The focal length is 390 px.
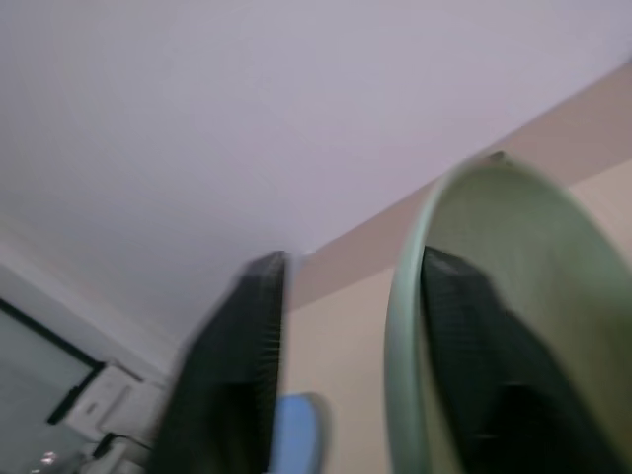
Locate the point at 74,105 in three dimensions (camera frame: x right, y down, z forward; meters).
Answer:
(-0.520, -0.290, 0.850)

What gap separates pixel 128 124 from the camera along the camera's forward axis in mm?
847

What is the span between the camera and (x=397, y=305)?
8.7cm

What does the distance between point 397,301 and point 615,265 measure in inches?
6.04

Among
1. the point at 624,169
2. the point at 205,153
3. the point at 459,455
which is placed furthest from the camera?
the point at 205,153

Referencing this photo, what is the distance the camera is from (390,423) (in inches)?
3.11

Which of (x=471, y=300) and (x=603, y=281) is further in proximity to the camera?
(x=603, y=281)

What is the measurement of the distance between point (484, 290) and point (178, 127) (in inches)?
33.28

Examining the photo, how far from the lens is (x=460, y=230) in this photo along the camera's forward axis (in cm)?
13.4

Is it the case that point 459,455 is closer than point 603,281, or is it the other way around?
point 459,455

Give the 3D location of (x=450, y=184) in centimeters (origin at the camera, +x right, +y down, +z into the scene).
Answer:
(4.6, -1.7, 12.8)

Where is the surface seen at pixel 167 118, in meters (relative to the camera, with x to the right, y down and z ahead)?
(-0.302, -0.250, 0.817)

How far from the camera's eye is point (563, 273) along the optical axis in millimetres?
170

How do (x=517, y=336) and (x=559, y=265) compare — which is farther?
(x=559, y=265)

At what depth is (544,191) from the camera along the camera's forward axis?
0.17m

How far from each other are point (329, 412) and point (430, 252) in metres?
0.41

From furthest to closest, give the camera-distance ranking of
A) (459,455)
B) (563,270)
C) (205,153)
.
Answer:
(205,153)
(563,270)
(459,455)

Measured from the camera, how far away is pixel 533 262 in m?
0.17

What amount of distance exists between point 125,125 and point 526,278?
889mm

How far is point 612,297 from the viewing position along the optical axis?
6.87 inches

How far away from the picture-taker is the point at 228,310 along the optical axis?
0.242 feet

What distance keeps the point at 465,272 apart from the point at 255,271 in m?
0.04
